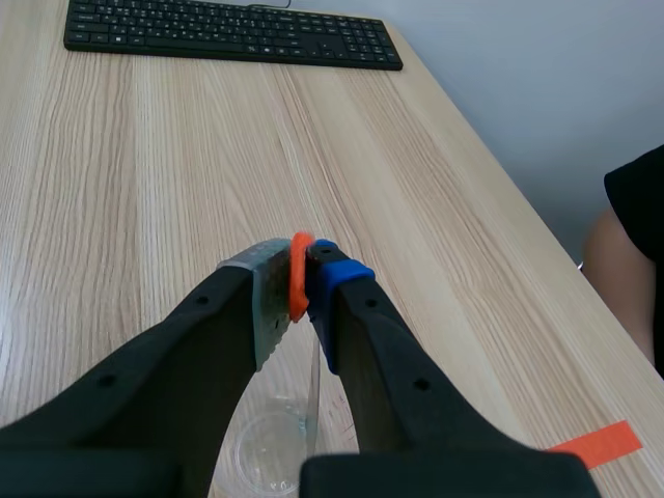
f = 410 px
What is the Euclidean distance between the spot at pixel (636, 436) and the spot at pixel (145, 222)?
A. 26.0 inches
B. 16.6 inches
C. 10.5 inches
B
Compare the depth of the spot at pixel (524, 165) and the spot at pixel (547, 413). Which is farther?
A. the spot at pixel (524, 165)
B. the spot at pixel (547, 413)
A
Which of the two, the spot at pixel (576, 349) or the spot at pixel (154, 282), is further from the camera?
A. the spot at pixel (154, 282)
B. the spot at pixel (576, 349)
B
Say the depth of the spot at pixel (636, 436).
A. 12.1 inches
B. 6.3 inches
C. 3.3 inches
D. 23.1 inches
A
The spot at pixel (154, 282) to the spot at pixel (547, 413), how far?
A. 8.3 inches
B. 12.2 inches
B
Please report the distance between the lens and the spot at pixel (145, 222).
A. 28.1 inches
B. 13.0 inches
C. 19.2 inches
B
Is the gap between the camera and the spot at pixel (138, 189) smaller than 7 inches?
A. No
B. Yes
A
